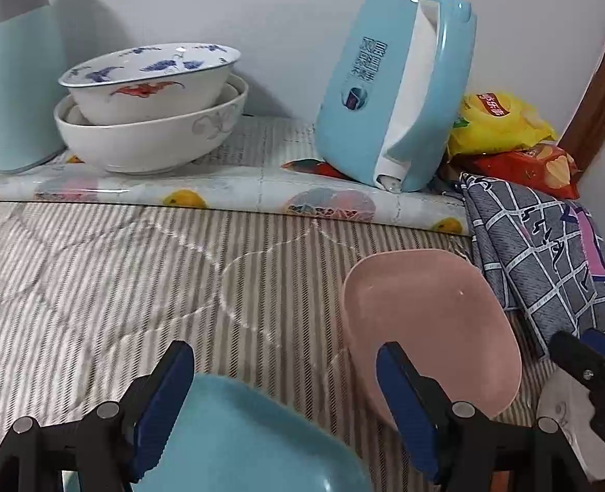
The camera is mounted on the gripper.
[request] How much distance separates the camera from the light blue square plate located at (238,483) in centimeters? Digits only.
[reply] 14
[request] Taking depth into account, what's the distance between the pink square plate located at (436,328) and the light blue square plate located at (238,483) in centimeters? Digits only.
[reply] 18
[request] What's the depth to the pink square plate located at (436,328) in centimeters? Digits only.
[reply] 23
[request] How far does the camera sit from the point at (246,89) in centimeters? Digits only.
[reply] 27
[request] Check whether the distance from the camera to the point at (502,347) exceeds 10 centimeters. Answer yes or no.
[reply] Yes
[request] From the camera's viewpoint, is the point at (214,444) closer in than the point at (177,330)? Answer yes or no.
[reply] Yes
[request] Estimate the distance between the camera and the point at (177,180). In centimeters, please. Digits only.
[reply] 25
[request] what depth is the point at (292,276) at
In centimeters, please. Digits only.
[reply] 24
